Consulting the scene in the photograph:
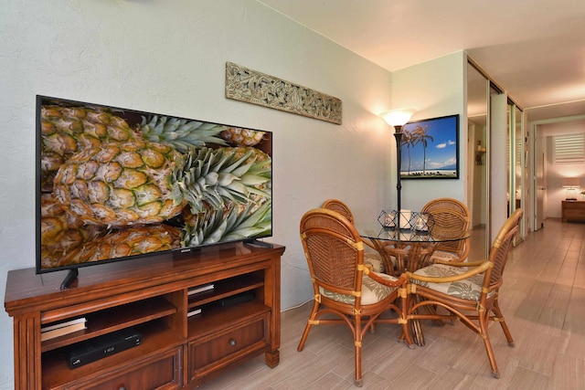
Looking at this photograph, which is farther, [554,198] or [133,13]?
[554,198]

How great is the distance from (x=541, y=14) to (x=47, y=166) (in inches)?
143

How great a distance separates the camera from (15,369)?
3.26 ft

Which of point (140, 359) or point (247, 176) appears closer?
point (140, 359)

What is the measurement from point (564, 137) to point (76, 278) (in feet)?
34.7

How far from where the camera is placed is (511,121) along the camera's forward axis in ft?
16.1

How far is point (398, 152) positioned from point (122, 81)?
8.74ft

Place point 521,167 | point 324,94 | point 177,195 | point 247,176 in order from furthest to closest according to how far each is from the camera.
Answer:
point 521,167 → point 324,94 → point 247,176 → point 177,195

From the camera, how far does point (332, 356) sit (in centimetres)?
193

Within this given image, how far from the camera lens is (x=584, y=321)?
7.75ft

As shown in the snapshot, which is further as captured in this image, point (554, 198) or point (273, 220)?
point (554, 198)

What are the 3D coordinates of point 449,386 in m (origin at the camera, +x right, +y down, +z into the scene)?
(0.86, 1.05, 1.62)

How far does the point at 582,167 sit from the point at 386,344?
9100 millimetres

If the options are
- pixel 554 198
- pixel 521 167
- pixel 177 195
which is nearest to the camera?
pixel 177 195

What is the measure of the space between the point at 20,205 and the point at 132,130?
65 centimetres

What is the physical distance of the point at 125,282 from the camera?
1220 mm

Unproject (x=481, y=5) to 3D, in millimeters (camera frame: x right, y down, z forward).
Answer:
(1499, -1510, 2361)

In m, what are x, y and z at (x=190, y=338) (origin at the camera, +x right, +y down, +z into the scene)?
(-0.49, 0.69, 1.44)

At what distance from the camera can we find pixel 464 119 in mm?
3199

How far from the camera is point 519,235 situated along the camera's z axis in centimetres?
551

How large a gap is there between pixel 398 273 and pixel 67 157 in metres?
2.20

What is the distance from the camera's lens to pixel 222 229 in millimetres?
1698

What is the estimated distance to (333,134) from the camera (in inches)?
117
